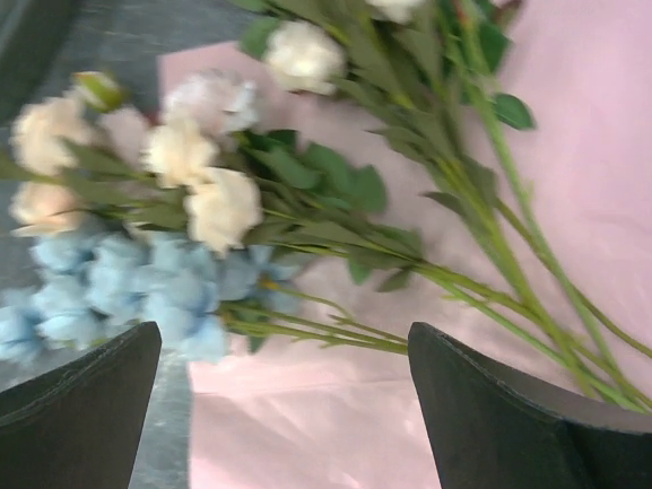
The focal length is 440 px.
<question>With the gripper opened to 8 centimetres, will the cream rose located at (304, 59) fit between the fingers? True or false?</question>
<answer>True</answer>
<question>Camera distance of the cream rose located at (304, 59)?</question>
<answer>Close to 10.0 inches.</answer>
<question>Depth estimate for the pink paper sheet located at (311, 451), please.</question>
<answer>Approximately 12.1 inches.</answer>
